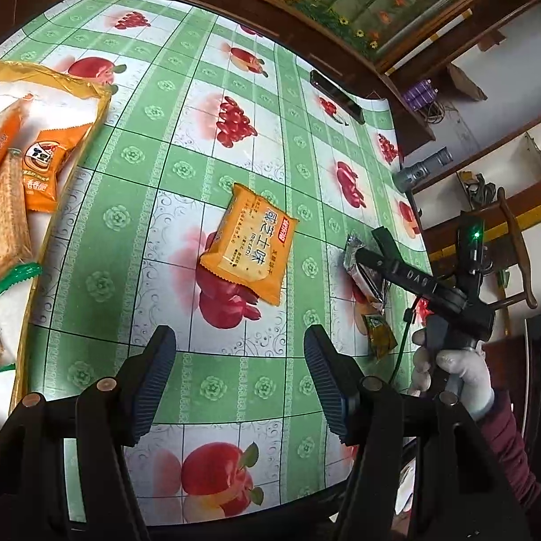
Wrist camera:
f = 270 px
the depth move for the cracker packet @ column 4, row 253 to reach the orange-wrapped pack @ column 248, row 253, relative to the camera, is farther
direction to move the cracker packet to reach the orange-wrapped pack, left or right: right
